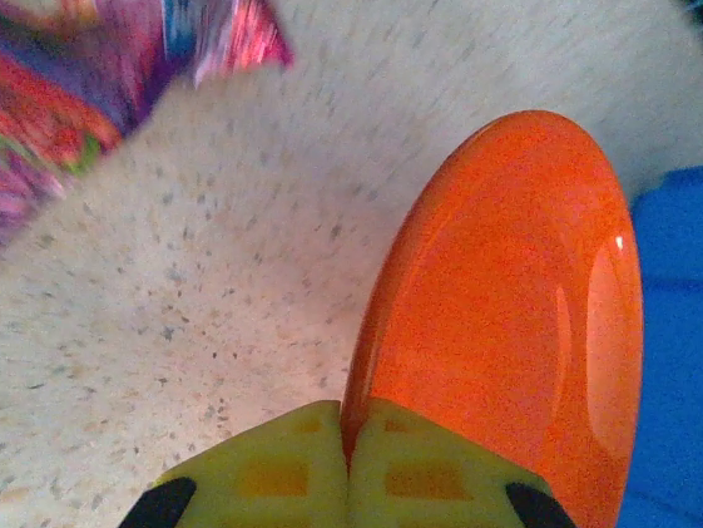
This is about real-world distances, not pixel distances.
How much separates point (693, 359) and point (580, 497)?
0.263ft

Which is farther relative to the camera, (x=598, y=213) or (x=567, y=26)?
(x=567, y=26)

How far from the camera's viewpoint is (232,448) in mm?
72

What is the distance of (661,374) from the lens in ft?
0.69

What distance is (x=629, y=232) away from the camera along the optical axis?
0.552ft

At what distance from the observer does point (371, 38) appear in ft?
0.62

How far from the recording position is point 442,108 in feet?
0.68

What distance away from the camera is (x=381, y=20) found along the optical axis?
192mm

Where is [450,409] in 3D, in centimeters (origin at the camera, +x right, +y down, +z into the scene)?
(2.8, 4.1, 13.8)

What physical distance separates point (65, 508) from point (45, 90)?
0.393 feet

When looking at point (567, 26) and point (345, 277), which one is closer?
point (345, 277)

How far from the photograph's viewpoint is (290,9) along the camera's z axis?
173mm

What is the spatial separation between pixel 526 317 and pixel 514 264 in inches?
0.78

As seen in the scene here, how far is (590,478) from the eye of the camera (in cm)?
17.2

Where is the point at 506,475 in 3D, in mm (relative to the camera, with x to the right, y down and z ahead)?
(20, 28, 65)

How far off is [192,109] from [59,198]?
0.05m

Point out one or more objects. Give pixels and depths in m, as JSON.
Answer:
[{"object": "orange plate", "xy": [505, 314], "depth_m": 0.151}, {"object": "speckled table", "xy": [192, 276], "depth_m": 0.161}]

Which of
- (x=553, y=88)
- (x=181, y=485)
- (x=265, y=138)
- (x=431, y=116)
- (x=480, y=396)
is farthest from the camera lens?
(x=553, y=88)
